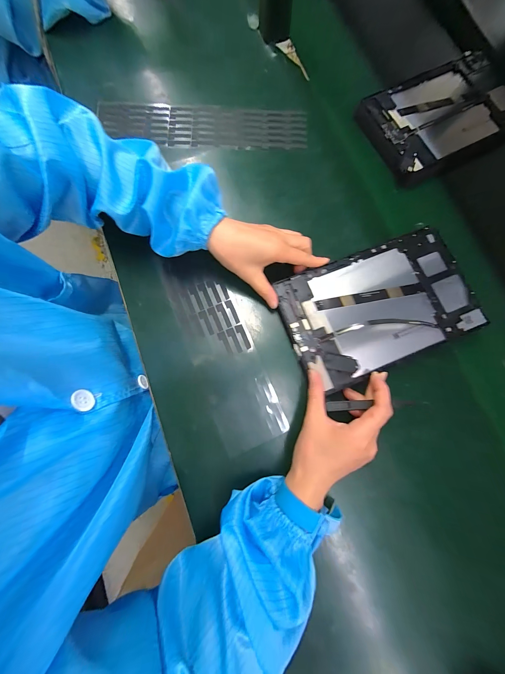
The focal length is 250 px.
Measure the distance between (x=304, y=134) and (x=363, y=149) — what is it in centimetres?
9.4

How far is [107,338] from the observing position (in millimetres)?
272

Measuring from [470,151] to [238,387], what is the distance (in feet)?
1.652

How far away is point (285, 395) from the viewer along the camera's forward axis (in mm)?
321

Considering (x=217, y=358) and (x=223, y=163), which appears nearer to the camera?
(x=217, y=358)

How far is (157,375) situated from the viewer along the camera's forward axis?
0.325m

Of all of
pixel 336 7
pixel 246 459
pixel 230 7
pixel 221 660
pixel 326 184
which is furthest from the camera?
pixel 230 7

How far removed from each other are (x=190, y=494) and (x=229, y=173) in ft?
1.451

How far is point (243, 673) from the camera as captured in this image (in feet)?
0.733

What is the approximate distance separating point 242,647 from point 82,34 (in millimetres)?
852

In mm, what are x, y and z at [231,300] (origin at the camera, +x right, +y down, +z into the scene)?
(-29, -54, 337)

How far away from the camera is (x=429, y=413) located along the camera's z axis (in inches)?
12.47

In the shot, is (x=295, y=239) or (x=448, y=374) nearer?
(x=295, y=239)

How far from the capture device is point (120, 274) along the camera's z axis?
1.131ft

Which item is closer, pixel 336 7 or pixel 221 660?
pixel 221 660

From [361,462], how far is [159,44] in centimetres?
73.5

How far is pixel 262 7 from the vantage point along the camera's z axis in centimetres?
54.5

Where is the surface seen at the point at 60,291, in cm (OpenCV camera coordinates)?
(-20.1, -5.1, 26.1)

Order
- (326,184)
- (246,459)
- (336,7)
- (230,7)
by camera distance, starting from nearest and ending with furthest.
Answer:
(246,459), (326,184), (336,7), (230,7)

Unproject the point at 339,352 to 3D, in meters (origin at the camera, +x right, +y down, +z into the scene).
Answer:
(0.107, 0.015, 0.303)

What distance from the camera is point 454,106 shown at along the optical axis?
0.350 meters

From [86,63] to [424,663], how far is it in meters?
1.014

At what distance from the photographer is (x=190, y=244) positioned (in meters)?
0.280
